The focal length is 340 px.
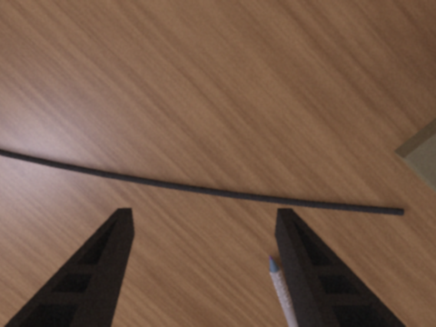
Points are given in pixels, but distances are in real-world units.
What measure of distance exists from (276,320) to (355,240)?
0.079 metres

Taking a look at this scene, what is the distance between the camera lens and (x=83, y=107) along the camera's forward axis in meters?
0.203

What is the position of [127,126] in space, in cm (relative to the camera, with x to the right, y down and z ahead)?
(-5.5, -2.3, 20.4)

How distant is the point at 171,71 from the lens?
19.1 centimetres

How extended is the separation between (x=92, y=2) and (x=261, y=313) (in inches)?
8.83

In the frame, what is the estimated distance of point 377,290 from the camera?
0.222 m

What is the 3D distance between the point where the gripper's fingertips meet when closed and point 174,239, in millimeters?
123

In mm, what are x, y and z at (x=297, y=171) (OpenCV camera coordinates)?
(47, 5, 203)

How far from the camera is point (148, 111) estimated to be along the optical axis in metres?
0.200

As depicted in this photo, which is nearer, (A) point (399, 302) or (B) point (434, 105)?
(B) point (434, 105)

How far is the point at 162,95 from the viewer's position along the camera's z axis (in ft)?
0.643

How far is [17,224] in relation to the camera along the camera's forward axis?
23.5 cm

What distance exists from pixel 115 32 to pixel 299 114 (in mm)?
113

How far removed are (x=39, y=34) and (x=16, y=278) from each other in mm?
179

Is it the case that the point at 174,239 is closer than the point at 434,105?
No

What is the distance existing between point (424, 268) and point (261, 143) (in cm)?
12.7

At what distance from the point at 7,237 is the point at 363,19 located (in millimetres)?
267

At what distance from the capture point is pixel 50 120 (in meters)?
0.208

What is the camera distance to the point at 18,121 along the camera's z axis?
210 mm

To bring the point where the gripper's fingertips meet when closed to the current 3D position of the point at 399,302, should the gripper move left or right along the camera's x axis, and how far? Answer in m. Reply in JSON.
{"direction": "right", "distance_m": 0.120}

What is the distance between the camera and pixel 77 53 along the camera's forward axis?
19.3 centimetres

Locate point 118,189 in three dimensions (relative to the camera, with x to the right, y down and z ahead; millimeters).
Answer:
(-65, 17, 218)

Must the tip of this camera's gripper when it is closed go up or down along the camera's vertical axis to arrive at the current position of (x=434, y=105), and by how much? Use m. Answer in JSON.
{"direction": "up", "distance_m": 0.049}
